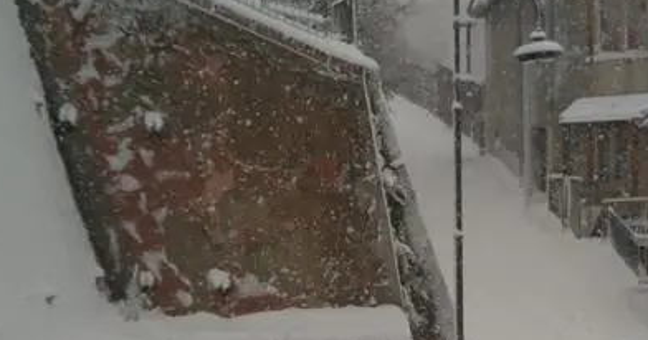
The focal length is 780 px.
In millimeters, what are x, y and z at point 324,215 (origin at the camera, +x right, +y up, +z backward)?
(13, -441, -7602)

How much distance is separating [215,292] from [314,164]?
1532 millimetres

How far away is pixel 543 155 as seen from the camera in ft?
60.6

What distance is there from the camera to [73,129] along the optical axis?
757 cm

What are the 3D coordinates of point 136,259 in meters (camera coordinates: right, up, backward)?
(-1.77, -0.85, -7.62)

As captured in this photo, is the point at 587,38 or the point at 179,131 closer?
the point at 179,131

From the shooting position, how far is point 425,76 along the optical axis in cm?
3079

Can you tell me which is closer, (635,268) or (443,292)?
(443,292)

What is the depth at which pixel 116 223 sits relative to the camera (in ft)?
25.1

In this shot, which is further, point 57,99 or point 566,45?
point 566,45

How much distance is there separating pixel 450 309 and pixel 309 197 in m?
1.98

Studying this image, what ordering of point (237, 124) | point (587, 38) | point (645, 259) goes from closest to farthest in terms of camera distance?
point (237, 124) → point (645, 259) → point (587, 38)

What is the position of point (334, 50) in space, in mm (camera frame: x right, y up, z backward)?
(105, 1146, -7439)

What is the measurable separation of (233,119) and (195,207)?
904 millimetres

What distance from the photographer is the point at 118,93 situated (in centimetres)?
751

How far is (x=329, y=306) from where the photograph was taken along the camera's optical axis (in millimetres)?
7628

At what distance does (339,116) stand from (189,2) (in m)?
1.76

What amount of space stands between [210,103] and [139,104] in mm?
657

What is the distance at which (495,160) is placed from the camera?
71.5ft

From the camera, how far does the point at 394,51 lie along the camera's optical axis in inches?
993

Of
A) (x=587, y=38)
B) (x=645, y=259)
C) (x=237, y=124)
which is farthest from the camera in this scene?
(x=587, y=38)

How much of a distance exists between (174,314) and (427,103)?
23.5 m

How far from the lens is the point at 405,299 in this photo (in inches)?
309
